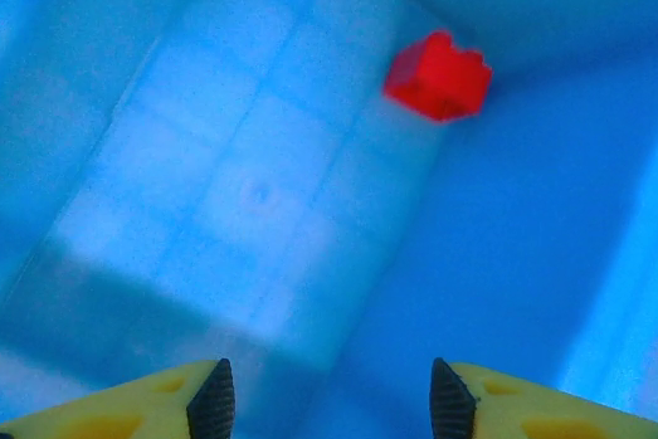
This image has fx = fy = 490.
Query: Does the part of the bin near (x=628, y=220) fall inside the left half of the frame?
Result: No.
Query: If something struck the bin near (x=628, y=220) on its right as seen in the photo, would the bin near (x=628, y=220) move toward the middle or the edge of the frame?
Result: The middle.
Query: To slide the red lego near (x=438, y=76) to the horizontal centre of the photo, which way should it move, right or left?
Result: Left.
